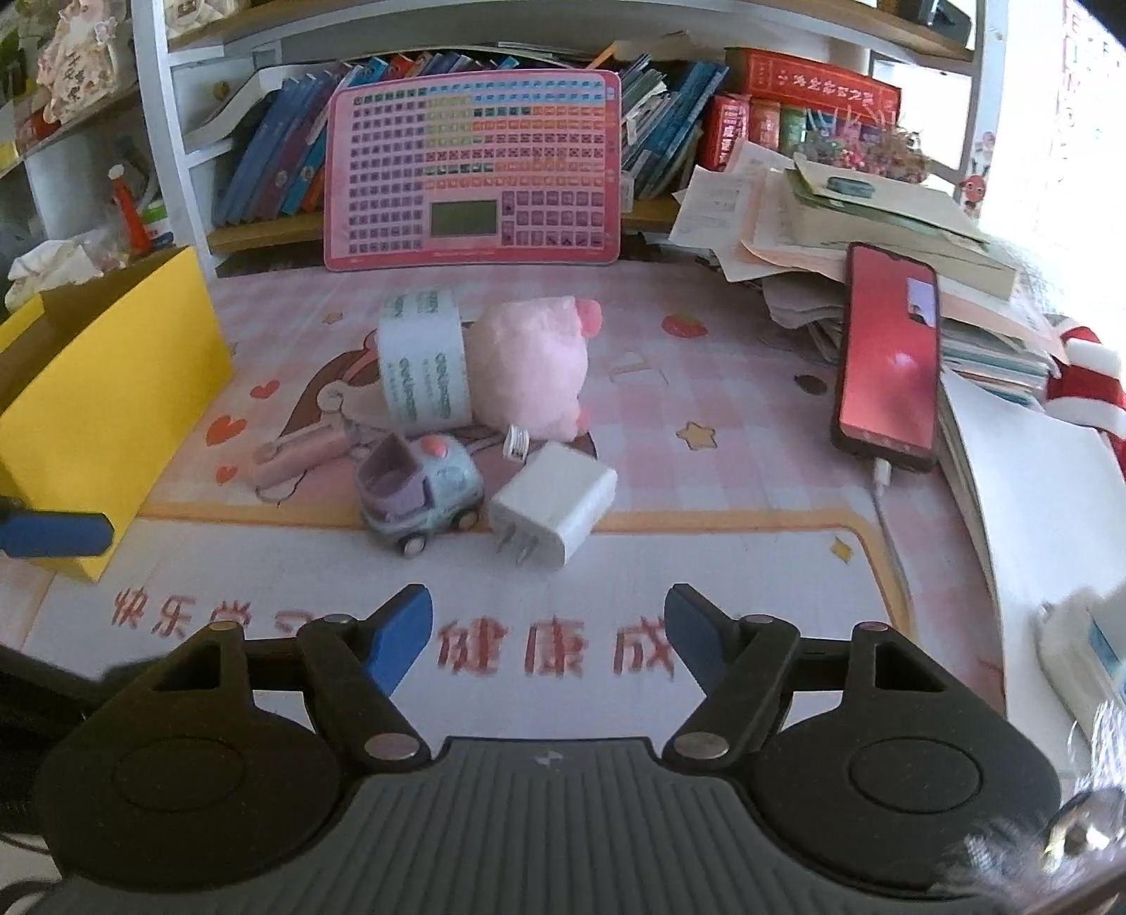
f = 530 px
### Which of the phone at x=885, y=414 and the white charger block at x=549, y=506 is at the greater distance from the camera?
phone

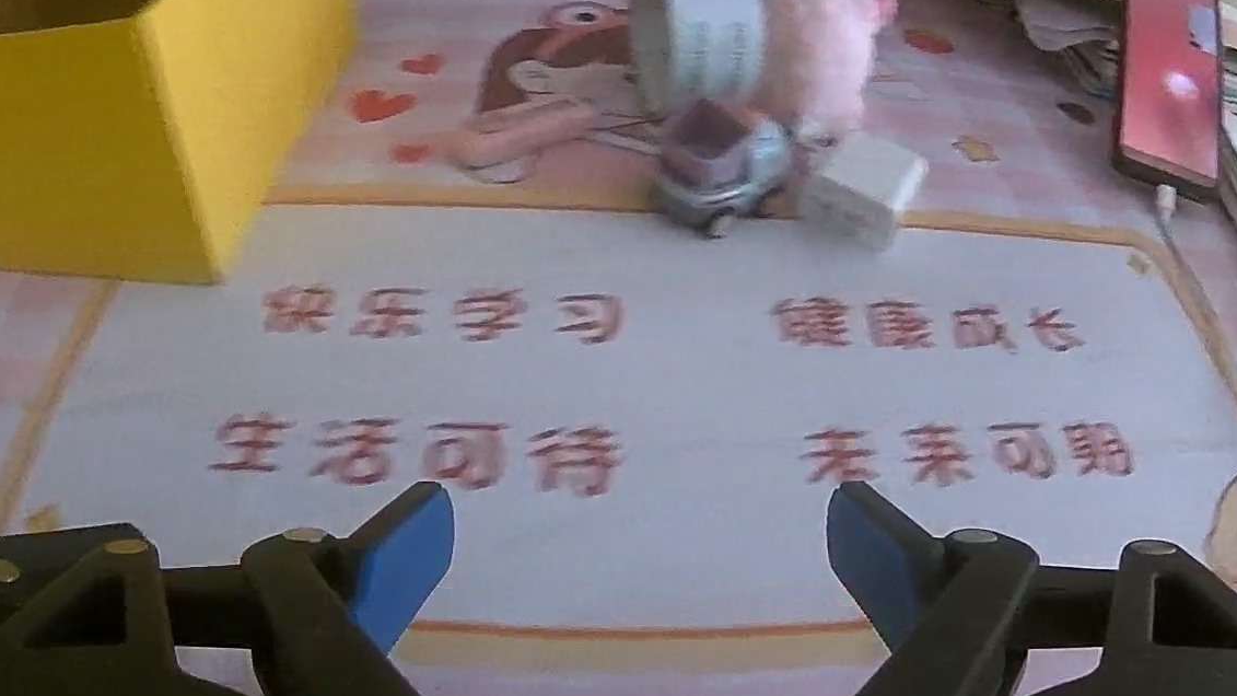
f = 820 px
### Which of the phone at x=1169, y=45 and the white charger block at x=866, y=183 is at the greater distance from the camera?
phone

